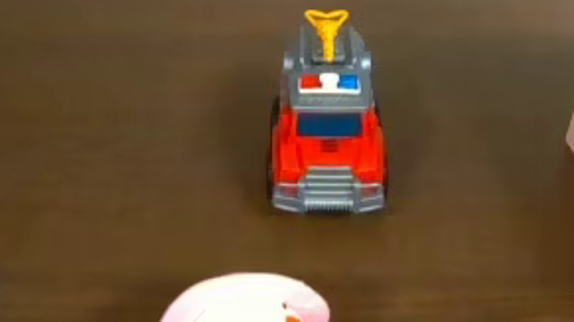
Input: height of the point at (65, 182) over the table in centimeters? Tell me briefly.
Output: Measured up from the table, the point at (65, 182) is at 0.0 cm.
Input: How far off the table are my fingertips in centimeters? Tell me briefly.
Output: The tool tip's height over the table is 17.1 cm.
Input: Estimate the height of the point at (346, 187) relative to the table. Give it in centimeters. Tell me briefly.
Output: Relative to the table, the height of the point at (346, 187) is 2.5 cm.
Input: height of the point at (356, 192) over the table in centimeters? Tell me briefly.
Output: The point at (356, 192) is 2.2 cm above the table.
